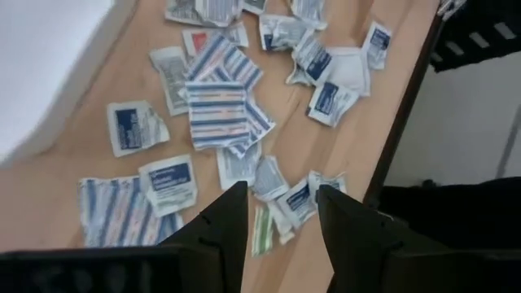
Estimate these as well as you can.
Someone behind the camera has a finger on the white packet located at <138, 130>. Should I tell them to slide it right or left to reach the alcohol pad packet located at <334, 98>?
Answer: right
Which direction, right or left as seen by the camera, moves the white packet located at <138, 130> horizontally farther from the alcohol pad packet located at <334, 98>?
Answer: left
